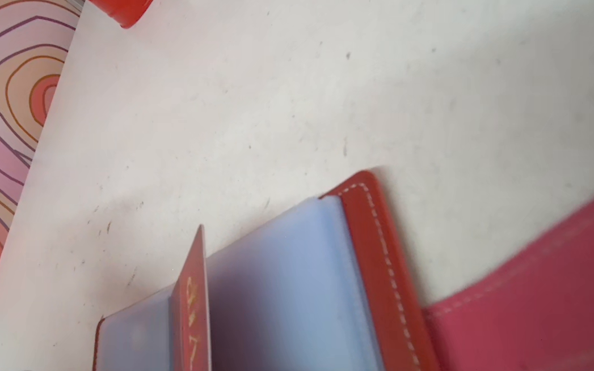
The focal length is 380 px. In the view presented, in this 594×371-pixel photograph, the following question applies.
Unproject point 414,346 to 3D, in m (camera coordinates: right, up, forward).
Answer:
(0.026, -0.036, 0.095)

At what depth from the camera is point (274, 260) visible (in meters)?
0.126

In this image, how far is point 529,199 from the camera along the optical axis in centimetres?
10.2

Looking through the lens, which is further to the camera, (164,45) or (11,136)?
(11,136)

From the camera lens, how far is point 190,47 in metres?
0.251

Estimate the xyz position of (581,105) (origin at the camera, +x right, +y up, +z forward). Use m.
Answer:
(0.060, 0.015, 0.105)

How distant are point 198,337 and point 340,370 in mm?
43

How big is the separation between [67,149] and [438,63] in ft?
1.192

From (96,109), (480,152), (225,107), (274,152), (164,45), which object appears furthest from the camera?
(96,109)

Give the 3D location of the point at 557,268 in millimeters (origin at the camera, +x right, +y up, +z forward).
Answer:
(51, -17, 92)

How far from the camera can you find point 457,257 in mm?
105

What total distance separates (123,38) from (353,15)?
28.3 cm

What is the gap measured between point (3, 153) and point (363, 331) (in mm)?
574

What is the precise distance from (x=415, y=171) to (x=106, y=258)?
0.612ft

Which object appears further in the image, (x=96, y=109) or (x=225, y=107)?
(x=96, y=109)

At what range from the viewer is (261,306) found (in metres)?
0.123

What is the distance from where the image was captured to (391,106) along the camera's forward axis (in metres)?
0.135

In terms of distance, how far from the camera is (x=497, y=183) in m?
0.107

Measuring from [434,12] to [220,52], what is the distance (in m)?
0.118

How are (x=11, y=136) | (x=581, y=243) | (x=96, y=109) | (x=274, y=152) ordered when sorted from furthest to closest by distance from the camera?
1. (x=11, y=136)
2. (x=96, y=109)
3. (x=274, y=152)
4. (x=581, y=243)

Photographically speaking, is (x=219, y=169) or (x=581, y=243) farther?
(x=219, y=169)

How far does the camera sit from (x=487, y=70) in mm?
121

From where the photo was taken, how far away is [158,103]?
252 millimetres
